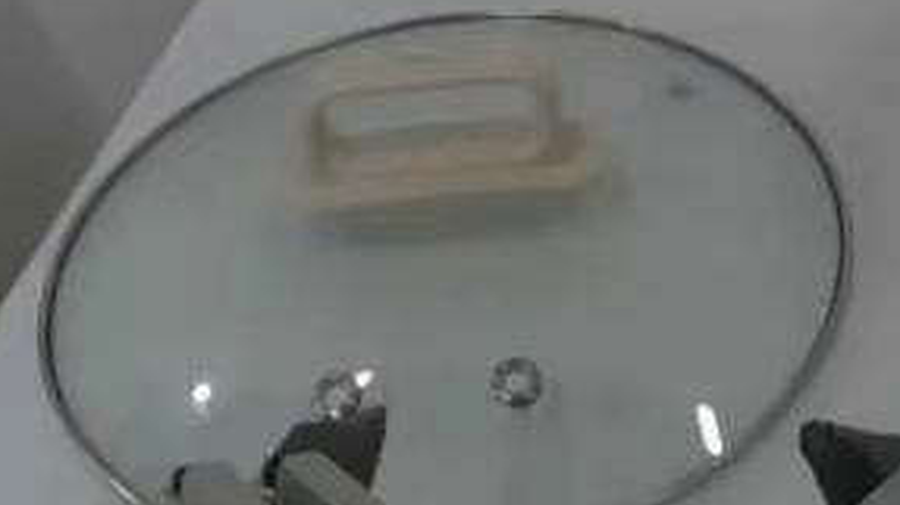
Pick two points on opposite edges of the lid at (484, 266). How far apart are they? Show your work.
True size: about 27.4 cm
Edges: (66, 241), (842, 289)
Size in pixels = sqrt((842 - 66)^2 + (289 - 241)^2) = 777 px
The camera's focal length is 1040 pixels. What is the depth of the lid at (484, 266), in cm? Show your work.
Distance from the camera = focal length * true size / size in pixels = 1040 * 27.4 / 777 = 36.7 cm
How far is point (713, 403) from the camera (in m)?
0.30
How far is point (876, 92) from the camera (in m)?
0.42
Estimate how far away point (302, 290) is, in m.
0.34
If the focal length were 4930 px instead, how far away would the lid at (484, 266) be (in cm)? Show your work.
Distance from the camera = focal length * true size / size in pixels = 4930 * 27.4 / 777 = 173.9 cm
